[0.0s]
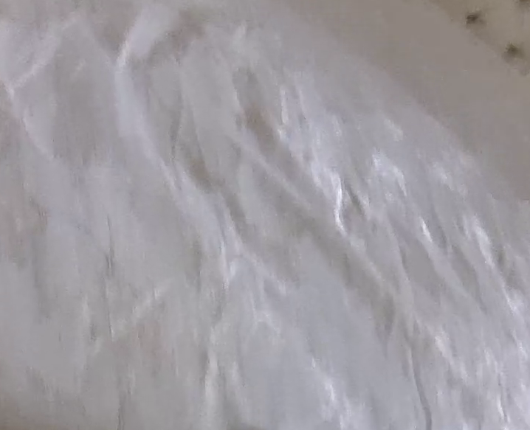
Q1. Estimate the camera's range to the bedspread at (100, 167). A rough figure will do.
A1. 30 centimeters

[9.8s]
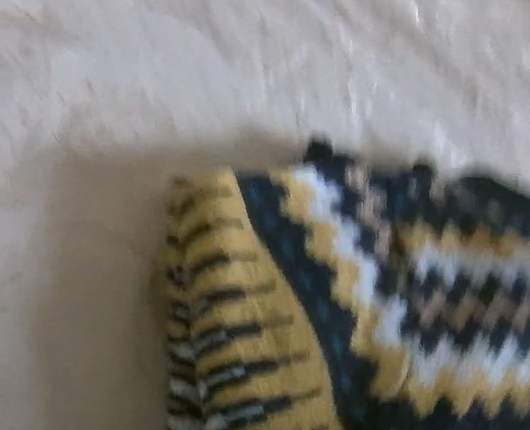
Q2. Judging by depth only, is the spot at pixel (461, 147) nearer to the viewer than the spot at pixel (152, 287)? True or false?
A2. false

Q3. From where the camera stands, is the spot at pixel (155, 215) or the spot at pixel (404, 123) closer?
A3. the spot at pixel (155, 215)

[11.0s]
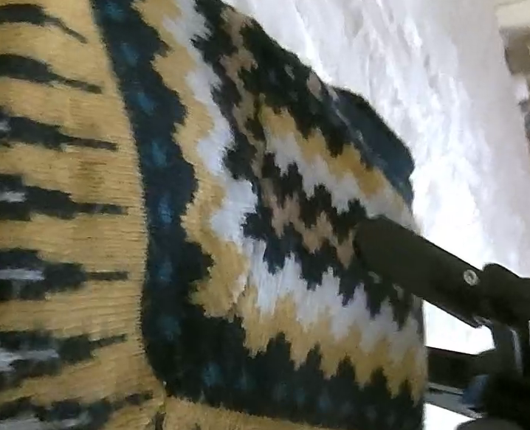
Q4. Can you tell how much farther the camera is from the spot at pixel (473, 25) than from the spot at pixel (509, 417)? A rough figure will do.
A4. 86 centimeters

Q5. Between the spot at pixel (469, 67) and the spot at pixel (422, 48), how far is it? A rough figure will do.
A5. 37 centimeters

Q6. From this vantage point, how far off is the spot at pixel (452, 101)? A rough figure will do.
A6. 66 centimeters

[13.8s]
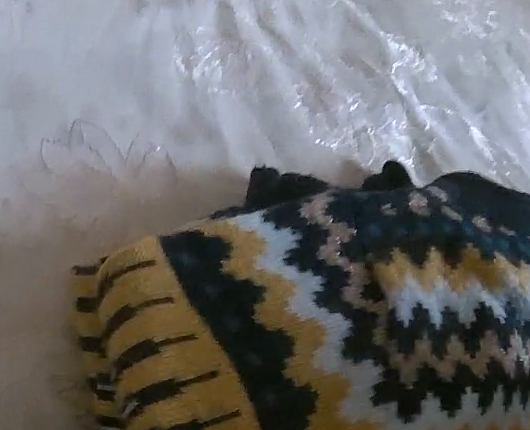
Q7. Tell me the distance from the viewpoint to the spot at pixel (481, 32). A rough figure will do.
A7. 46 centimeters

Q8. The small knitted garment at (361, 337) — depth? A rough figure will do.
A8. 17 centimeters

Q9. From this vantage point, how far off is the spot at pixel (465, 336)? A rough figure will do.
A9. 19 centimeters

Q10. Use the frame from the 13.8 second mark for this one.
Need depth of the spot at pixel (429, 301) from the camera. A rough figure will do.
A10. 19 centimeters

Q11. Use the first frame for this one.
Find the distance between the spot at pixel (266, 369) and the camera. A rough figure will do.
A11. 27 centimeters

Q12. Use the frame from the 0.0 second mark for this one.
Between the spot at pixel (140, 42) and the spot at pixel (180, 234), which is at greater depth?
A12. the spot at pixel (140, 42)

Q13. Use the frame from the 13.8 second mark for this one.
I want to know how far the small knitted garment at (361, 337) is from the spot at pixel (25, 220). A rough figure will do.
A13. 12 centimeters

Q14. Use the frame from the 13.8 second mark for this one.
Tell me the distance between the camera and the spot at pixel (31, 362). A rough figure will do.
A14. 15 centimeters

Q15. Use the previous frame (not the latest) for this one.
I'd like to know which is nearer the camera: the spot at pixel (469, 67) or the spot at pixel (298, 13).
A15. the spot at pixel (298, 13)

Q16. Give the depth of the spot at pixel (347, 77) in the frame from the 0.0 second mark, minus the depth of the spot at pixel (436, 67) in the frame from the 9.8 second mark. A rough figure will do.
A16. 23 centimeters

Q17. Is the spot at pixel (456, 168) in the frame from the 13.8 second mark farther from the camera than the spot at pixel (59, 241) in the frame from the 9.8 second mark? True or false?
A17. true

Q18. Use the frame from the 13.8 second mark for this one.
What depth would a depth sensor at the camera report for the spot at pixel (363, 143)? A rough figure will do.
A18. 28 centimeters

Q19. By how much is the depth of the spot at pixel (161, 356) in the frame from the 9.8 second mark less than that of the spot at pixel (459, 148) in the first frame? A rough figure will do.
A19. 56 centimeters

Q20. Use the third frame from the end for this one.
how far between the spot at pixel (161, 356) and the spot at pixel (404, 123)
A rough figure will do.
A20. 23 centimeters

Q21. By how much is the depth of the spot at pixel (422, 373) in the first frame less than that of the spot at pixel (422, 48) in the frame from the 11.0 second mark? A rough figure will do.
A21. 26 centimeters

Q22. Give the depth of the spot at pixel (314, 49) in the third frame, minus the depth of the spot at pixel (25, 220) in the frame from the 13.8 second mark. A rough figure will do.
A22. 13 centimeters

